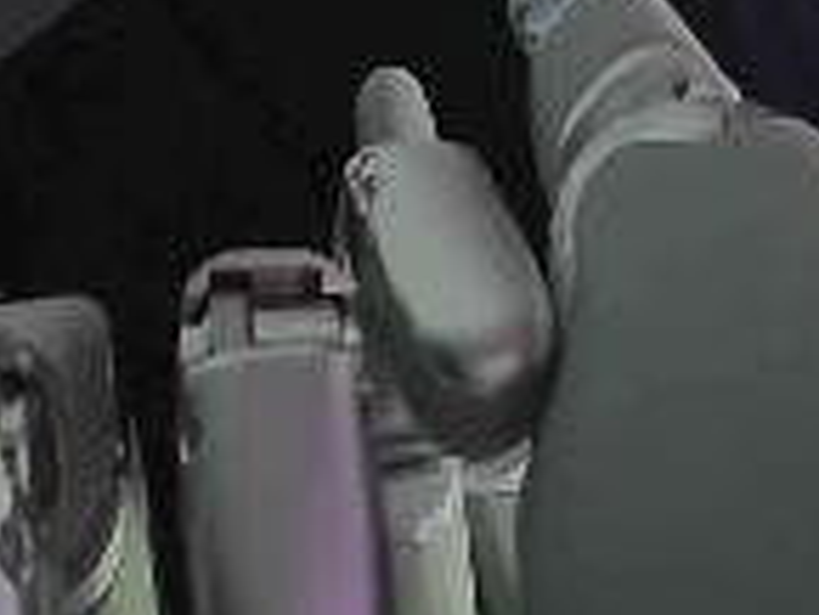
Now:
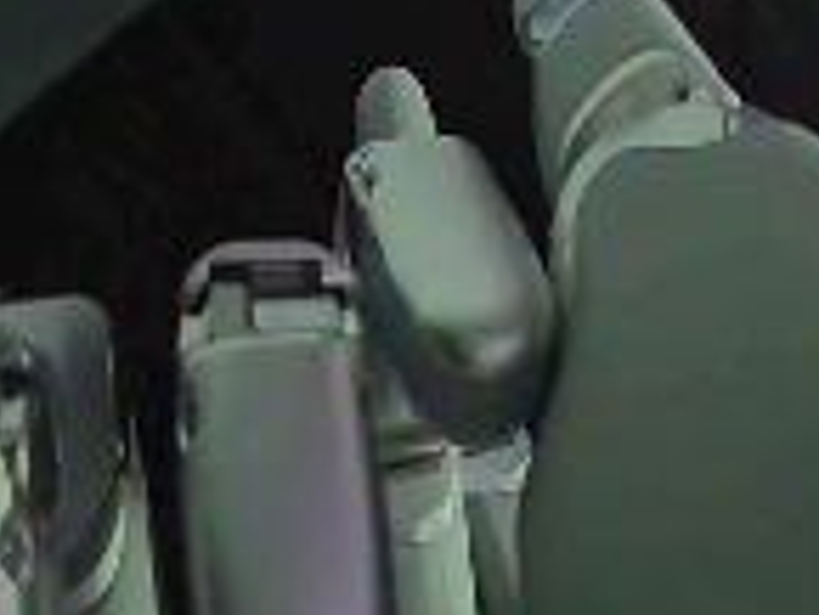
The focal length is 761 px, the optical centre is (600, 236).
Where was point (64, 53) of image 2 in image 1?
[35, 14]
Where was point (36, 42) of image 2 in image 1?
[6, 1]
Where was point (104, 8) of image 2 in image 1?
out of view
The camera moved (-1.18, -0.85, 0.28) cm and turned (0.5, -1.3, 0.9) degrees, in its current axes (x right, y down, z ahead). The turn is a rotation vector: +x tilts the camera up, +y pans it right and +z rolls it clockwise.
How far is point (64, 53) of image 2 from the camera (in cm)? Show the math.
Match in image 1: (35, 14)
Lens distortion: too large to triangulate
Depth ≈ 27.6 cm
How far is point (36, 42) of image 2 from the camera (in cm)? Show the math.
Match in image 1: (6, 1)
Lens distortion: too large to triangulate
Depth ≈ 25.0 cm
